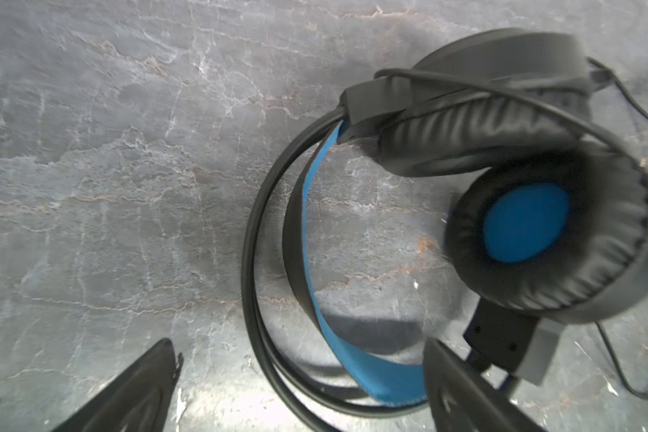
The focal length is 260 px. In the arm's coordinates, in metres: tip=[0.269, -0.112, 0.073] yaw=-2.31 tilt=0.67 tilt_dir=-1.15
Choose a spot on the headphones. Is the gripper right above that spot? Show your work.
Headphones: pixel (562, 226)
Where the gripper would land: (262, 305)
Offset right in the image ≈ 0.134 m
Offset up in the image ≈ 0.042 m
Image right, in the arm's axes = (cos(yaw), sin(yaw)) = (cos(-2.31), sin(-2.31)) = (-0.674, -0.739)
Image up, in the arm's axes = (-sin(yaw), cos(yaw)) = (0.739, -0.674)
Move = offset right * image right + offset up * image up = 0.134 * (-0.674, -0.739) + 0.042 * (0.739, -0.674) = (-0.059, -0.127) m
Goal = tip + move = (0.269, -0.112) + (-0.059, -0.127) = (0.210, -0.239) m
Length of the move = sqrt((-0.059)^2 + (-0.127)^2) = 0.140 m
Lined up (within 0.02 m)? 0.140 >= 0.02, so no
